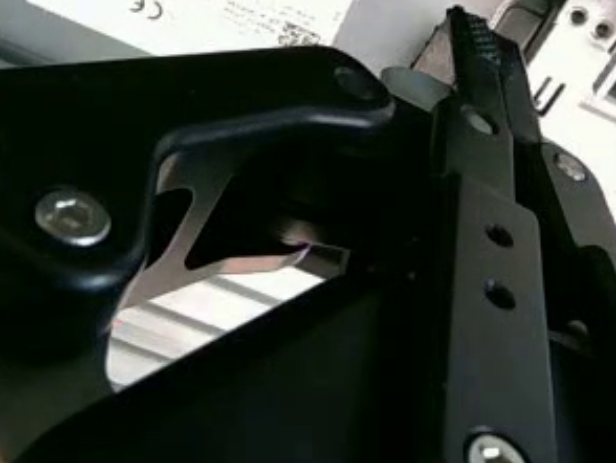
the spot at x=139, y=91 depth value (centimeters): 9.7
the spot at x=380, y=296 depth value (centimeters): 9.1
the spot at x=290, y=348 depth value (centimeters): 8.1
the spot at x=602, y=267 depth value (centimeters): 9.9
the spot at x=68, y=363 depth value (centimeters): 8.0
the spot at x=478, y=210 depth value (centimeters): 9.7
